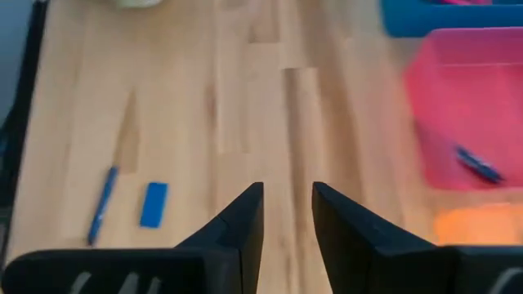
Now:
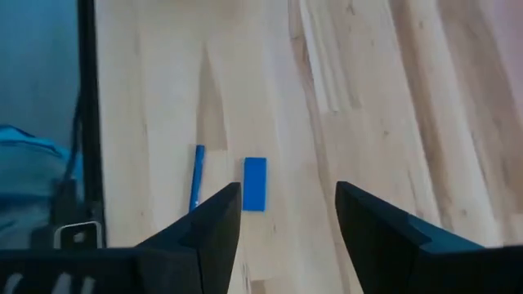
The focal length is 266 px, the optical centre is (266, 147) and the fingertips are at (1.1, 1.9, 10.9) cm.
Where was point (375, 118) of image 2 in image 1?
[259, 162]
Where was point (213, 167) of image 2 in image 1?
[121, 187]
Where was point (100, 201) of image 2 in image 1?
[9, 207]
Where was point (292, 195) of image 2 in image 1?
[183, 217]
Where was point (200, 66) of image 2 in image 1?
[127, 101]
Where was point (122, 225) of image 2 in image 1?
[27, 234]
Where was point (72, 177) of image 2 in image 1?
out of view
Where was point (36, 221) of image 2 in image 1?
out of view
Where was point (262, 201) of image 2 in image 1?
[158, 220]
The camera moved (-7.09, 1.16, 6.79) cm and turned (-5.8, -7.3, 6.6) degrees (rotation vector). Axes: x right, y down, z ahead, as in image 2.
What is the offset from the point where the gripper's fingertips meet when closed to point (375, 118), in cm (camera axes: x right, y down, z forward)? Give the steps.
Same point in image 1: (259, 162)
Lens distortion: small
Without the rotation = (259, 162) rotated by (5.8, 7.3, -6.6) degrees = (293, 134)
Parallax in x = 293 - 375 = -82 px
Pixels from centre = 293 - 266 = 27 px
Depth = (focal length · move right - pixels from centre · move ahead) / parallax = (266 · (-7.09) - 27 · 6.79) / (-82) = (-1885.94 - 183.33) / (-82) = -2069.27 / (-82) = 25.2 cm
Right of the camera = (x - centre x) · depth / focal length = (375 - 266) · 25.2 / 266 = 10.3 cm
Down from the camera = (y - centre y) · depth / focal length = (118 - 147) · 25.2 / 266 = -2.7 cm
From the fingertips = (right, down, depth) - fingertips = (10.3, -2.7, 25.2) - (1.1, 1.9, 10.9) = (9.2, -4.6, 14.3) cm
Between the fingers? no
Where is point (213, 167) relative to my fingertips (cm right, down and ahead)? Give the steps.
Same point in image 1: (121, 187)
Lens distortion: small
Without the rotation = (121, 187) rotated by (5.8, 7.3, -6.6) degrees = (167, 172)
Parallax in x = 167 - 213 = -46 px
Pixels from centre = 167 - 266 = -99 px
Depth = (focal length · move right - pixels from centre · move ahead) / parallax = (266 · (-7.09) - (-99) · 6.79) / (-46) = (-1885.94 - (-672.21)) / (-46) = -1213.73 / (-46) = 26.4 cm
Right of the camera = (x - centre x) · depth / focal length = (213 - 266) · 26.4 / 266 = -5.3 cm
Down from the camera = (y - centre y) · depth / focal length = (167 - 147) · 26.4 / 266 = 2.0 cm
From the fingertips = (right, down, depth) - fingertips = (-5.3, 2.0, 26.4) - (1.1, 1.9, 10.9) = (-6.4, 0.1, 15.5) cm
Between the fingers? no
